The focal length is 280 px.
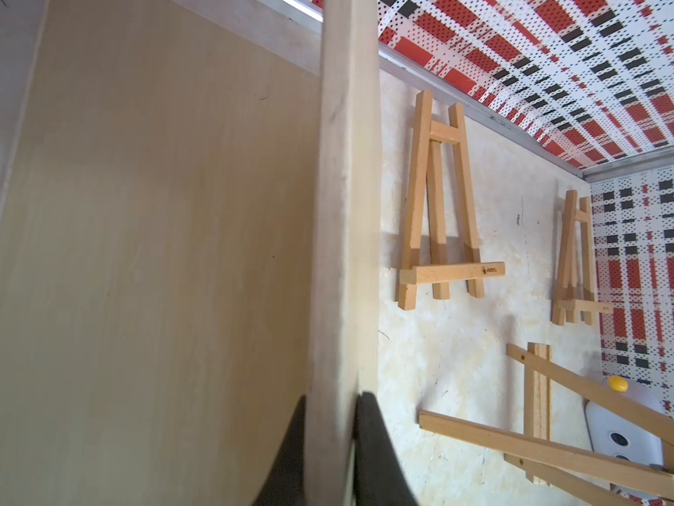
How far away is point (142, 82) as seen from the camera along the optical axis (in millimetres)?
235

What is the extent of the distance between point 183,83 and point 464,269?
0.37 m

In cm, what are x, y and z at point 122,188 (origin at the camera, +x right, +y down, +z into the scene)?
(-17.1, -4.8, 22.2)

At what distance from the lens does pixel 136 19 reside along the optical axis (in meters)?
0.24

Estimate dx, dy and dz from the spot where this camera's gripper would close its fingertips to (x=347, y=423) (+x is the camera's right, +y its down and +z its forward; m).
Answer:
(0.004, -0.013, -0.030)

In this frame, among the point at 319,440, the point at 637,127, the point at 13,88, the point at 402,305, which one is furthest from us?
the point at 637,127

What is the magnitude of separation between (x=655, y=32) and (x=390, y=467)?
2.097ft

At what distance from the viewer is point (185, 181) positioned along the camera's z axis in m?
0.25

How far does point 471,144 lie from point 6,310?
1.908 feet

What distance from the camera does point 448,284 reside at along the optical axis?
16.26 inches

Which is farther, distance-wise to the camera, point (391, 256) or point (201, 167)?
point (391, 256)

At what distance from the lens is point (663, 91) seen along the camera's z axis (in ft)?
1.68

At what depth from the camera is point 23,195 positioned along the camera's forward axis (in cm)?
19.2

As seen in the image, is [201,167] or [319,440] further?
[201,167]

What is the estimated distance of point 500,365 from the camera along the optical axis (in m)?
0.49

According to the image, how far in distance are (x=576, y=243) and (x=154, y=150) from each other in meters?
0.85

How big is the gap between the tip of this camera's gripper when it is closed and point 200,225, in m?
0.21

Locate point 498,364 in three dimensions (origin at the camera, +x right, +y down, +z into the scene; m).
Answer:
(0.270, 0.174, 0.484)

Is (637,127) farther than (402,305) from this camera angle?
Yes

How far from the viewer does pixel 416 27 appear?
16.16 inches

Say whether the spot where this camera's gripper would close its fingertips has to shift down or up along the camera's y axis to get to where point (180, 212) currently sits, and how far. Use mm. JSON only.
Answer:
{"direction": "up", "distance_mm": 82}

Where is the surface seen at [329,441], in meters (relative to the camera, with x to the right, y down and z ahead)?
(-0.002, 0.037, 0.061)

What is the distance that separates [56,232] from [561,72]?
27.73 inches

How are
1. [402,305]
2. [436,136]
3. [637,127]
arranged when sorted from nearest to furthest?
[402,305] < [436,136] < [637,127]

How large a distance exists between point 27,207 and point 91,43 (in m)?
0.13

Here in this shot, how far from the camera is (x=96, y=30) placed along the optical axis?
0.22m

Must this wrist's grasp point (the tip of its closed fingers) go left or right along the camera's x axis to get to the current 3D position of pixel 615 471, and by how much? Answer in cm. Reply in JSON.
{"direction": "right", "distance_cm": 26.8}
